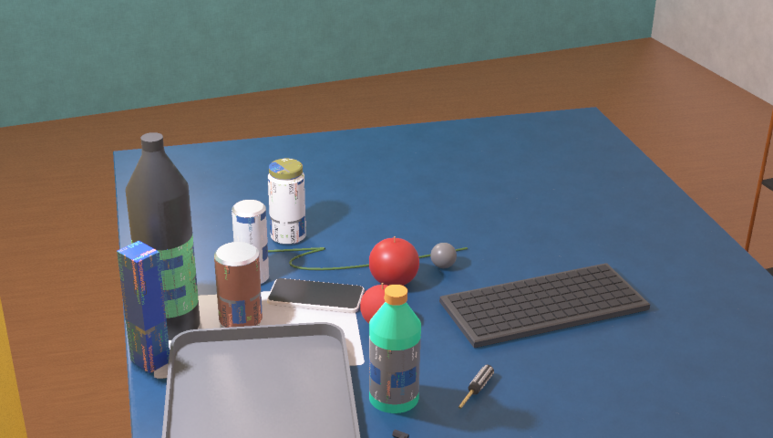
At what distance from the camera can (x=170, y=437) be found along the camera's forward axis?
1414 millimetres

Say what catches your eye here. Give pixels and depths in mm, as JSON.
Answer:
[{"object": "box", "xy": [144, 306], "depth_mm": 1484}, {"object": "bottle", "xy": [395, 353], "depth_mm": 1419}]

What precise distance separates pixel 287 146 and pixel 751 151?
7.290ft

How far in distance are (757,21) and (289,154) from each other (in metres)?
2.70

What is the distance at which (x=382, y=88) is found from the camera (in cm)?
430.8

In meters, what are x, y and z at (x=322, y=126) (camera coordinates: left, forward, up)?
(0.237, 3.987, 0.341)

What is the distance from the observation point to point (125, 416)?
8.324 ft

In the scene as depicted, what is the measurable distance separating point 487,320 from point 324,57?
2820mm

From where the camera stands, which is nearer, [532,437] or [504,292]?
[532,437]

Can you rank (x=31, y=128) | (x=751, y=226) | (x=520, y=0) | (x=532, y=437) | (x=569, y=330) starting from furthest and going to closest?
(x=520, y=0)
(x=31, y=128)
(x=751, y=226)
(x=569, y=330)
(x=532, y=437)

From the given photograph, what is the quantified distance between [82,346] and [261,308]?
1.30 meters

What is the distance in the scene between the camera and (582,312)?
1656mm

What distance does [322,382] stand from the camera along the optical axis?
1519 mm

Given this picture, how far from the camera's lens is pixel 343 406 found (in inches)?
58.03

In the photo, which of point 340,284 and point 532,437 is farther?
point 340,284

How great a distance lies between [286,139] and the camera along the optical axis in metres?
2.23

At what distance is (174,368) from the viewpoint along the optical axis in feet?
5.07

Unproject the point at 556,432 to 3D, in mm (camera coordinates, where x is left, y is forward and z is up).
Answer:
(-226, 1436, -284)
